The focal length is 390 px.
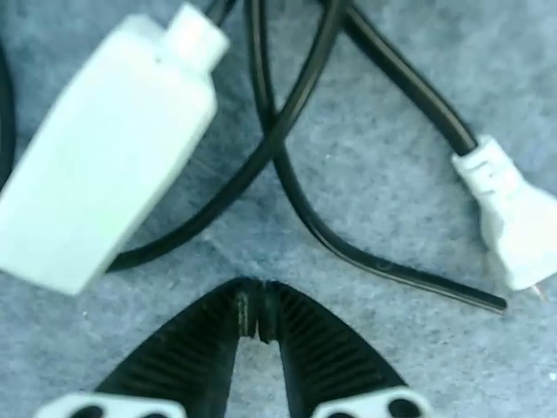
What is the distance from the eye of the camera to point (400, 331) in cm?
14.5

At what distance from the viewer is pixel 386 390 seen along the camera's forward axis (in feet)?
0.27

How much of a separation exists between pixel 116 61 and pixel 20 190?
0.132 feet

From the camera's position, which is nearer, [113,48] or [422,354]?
[113,48]

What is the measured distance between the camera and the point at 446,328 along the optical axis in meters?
0.14

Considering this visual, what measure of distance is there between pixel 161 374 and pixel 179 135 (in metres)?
0.05

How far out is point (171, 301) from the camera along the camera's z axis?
14.1cm

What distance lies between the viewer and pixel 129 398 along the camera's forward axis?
0.08 m

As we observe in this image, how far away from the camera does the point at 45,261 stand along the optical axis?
0.10 metres

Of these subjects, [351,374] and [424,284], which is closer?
[351,374]

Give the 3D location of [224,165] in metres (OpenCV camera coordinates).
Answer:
(-0.022, -0.014, 0.125)

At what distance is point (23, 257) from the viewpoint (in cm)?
10.2

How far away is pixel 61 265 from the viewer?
0.338ft

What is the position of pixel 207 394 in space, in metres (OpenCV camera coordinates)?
(-0.019, 0.040, 0.086)

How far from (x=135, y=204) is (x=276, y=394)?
0.353 ft

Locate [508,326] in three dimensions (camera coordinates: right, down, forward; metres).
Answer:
(0.077, 0.042, 0.141)

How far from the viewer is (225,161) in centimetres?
12.4

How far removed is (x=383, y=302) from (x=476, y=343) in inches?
1.56

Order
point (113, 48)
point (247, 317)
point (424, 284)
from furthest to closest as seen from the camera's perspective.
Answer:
point (424, 284) > point (247, 317) > point (113, 48)

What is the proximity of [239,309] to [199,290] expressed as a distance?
0.03 m

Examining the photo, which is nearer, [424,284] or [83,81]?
[83,81]

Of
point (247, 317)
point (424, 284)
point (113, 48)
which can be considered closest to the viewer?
point (113, 48)
